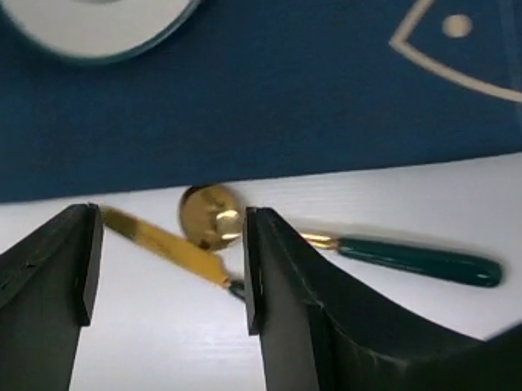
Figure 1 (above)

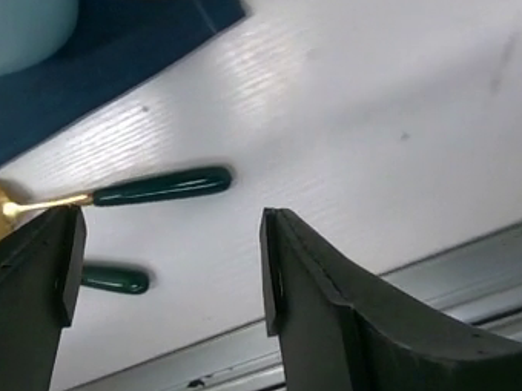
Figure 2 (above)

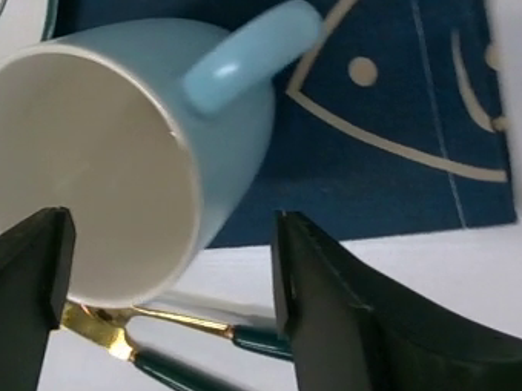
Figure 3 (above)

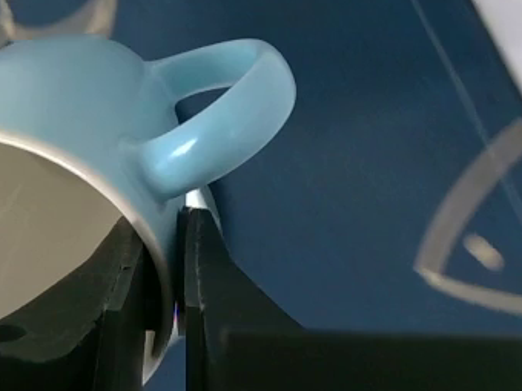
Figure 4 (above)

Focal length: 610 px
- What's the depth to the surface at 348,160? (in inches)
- 11.9 in.
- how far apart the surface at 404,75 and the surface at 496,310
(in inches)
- 4.9 in.
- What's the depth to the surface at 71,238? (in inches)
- 7.4 in.
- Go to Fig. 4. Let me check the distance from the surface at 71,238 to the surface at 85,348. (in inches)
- 4.9 in.
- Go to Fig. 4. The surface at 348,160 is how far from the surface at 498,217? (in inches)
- 2.9 in.
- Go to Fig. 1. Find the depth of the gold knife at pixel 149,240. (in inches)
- 15.1 in.
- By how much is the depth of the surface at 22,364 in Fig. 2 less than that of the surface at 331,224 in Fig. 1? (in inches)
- 9.5 in.
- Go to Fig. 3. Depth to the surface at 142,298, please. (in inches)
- 7.0 in.
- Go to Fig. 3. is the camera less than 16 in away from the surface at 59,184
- Yes.
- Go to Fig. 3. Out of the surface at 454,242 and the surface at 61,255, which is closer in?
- The surface at 61,255.
